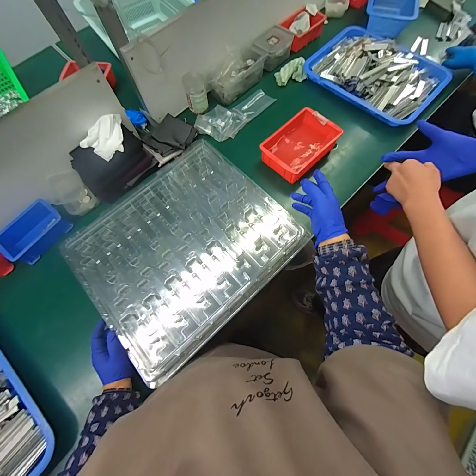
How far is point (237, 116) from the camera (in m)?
0.706
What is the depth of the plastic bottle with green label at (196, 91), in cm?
68.5
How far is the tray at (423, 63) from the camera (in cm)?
71.7
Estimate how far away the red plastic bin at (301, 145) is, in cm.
63.0
